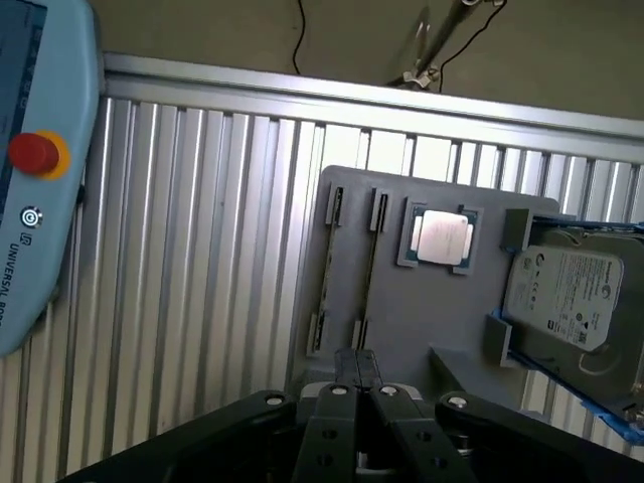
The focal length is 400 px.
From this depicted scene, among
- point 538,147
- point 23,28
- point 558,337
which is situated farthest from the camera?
point 538,147

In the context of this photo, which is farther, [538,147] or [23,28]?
[538,147]

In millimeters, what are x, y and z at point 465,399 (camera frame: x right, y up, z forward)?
(38, -41, 104)

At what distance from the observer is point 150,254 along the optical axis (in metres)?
0.348

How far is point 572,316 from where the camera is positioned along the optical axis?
0.253 metres

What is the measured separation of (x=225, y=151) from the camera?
347mm

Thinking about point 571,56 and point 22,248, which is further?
point 571,56

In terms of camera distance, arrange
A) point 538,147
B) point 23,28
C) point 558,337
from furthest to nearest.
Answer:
1. point 538,147
2. point 23,28
3. point 558,337

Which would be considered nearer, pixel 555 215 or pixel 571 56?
pixel 555 215

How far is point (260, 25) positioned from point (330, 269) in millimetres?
1068

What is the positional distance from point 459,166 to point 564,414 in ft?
0.812

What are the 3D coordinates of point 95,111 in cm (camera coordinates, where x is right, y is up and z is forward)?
(-17.4, 10.4, 30.2)

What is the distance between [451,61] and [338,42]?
340 mm

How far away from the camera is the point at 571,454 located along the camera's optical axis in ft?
0.262

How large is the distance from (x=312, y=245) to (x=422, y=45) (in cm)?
100.9

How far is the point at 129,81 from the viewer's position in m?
0.339

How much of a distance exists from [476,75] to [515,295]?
41.61 inches

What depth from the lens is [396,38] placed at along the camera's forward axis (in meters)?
1.156

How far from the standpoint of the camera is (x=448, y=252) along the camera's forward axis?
1.076ft

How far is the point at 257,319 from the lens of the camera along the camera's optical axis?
1.154 feet

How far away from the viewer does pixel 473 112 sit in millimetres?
340

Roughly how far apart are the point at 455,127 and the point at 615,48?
4.050 ft

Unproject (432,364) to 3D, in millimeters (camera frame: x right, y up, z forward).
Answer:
(98, -105, 349)
